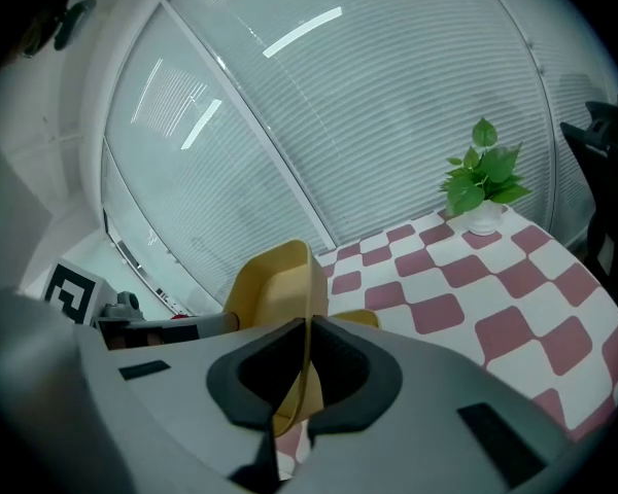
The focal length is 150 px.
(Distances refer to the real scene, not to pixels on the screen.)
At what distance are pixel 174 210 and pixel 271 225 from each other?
625 millimetres

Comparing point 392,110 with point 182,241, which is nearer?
point 392,110

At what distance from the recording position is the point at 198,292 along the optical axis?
3.852 feet

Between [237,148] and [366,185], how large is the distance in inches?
18.29

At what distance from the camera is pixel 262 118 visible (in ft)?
1.31

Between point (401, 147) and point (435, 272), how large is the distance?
1.159 feet

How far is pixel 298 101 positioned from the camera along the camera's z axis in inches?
13.92

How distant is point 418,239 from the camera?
35.8 cm

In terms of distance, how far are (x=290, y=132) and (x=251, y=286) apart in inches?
18.34

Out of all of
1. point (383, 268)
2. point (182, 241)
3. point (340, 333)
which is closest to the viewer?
point (340, 333)

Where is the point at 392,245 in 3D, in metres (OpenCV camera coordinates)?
(0.234, -0.003, 0.402)

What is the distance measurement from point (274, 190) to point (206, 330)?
1.645ft

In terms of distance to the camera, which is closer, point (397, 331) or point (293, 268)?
point (293, 268)

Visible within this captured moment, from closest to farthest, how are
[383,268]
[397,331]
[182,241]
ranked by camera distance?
[397,331] < [383,268] < [182,241]

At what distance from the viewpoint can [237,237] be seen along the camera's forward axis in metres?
0.70

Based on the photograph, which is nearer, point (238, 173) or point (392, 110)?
point (392, 110)

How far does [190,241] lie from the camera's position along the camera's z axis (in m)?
0.81

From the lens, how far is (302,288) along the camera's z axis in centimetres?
15.8

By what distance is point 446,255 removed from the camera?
0.881ft

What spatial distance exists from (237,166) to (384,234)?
57.1 centimetres

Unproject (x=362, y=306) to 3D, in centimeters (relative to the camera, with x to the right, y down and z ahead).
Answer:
(11.2, 12.7, 31.1)

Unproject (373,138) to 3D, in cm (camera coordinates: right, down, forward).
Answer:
(18.5, -31.1, 36.9)

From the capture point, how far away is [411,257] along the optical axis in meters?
0.33
